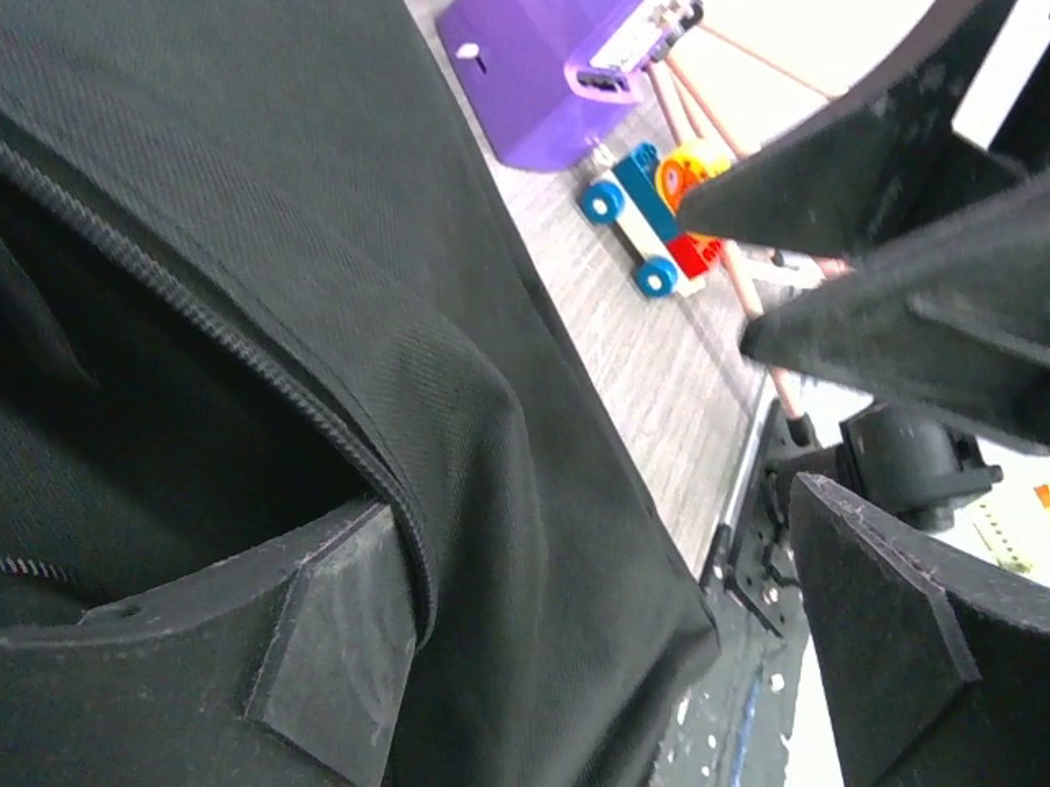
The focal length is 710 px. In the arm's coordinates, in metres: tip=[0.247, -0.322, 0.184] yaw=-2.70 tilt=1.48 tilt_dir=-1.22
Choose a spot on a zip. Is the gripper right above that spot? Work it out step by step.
Zip: pixel (61, 204)
Spot straight below the gripper: (516, 523)
Gap right in the image ≈ -0.101 m
Gap up in the image ≈ 0.009 m
Image right, in the arm's axes = (cos(yaw), sin(yaw)) = (cos(-2.70), sin(-2.70)) = (-0.904, -0.427)
Image up, in the arm's axes = (-sin(yaw), cos(yaw)) = (0.427, -0.904)
Move = gap right * image right + gap up * image up = -0.101 * (-0.904, -0.427) + 0.009 * (0.427, -0.904) = (0.095, 0.035) m
Goal = tip + move = (0.247, -0.322) + (0.095, 0.035) = (0.342, -0.287) m
Length of the move = sqrt(0.095^2 + 0.035^2) = 0.101 m
Lined up (within 0.02 m)? 0.101 >= 0.02, so no
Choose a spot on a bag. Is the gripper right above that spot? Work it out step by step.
Bag: pixel (309, 566)
Spot straight below the gripper: (516, 523)
Gap right in the image ≈ -0.060 m
Gap up in the image ≈ -0.035 m
Image right, in the arm's axes = (cos(yaw), sin(yaw)) = (cos(-2.70), sin(-2.70)) = (-0.904, -0.427)
Image up, in the arm's axes = (-sin(yaw), cos(yaw)) = (0.427, -0.904)
Move = gap right * image right + gap up * image up = -0.060 * (-0.904, -0.427) + (-0.035) * (0.427, -0.904) = (0.039, 0.057) m
Goal = tip + move = (0.247, -0.322) + (0.039, 0.057) = (0.286, -0.265) m
Length of the move = sqrt(0.039^2 + 0.057^2) = 0.069 m
Lined up (within 0.02 m)? 0.069 >= 0.02, so no
